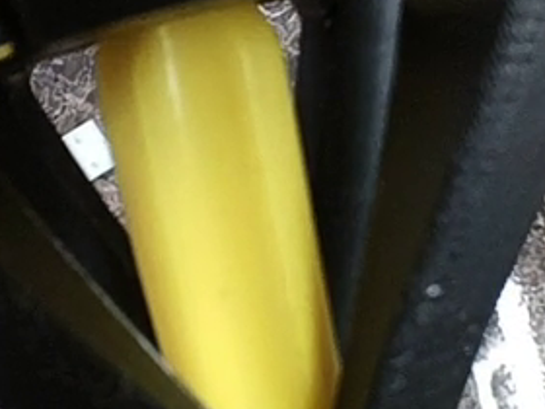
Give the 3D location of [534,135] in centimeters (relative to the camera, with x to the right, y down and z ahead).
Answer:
(1.7, -0.5, 4.2)

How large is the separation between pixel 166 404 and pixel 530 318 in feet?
0.71

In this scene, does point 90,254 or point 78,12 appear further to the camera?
point 90,254

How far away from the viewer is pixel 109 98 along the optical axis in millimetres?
54

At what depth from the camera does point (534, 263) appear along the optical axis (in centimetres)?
24.7

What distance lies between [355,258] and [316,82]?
0.059 feet

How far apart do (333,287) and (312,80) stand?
21 mm

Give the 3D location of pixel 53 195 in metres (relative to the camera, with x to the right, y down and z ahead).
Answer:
(-0.022, -0.001, 0.064)

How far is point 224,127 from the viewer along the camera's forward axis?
53mm

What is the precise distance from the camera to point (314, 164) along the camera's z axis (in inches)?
2.64

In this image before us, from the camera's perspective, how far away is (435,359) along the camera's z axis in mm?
51

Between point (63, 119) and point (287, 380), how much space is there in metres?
0.26

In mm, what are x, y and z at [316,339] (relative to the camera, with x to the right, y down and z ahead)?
(4, 12, 60)

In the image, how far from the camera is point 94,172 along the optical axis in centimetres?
27.9

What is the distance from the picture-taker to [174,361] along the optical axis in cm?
6.0

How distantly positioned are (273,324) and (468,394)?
188 millimetres

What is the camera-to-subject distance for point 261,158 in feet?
0.18

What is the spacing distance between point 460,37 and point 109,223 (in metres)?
0.05

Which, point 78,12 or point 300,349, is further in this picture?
point 300,349

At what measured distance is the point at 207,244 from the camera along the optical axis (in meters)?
0.06
